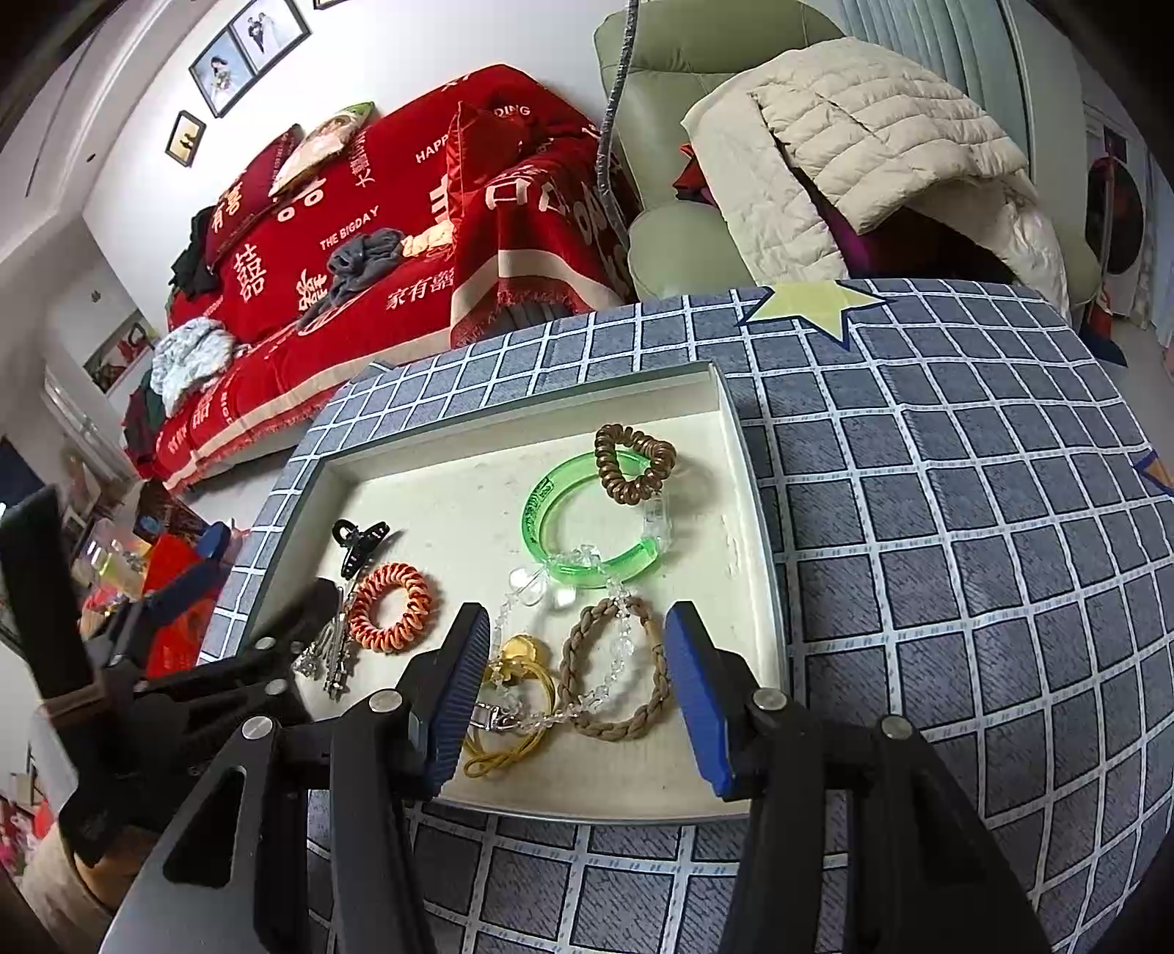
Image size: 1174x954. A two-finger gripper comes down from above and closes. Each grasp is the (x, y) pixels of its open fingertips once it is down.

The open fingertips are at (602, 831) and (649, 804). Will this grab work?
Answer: No

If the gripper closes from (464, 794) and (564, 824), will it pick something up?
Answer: No

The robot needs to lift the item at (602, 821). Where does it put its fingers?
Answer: [[591, 849], [594, 784]]

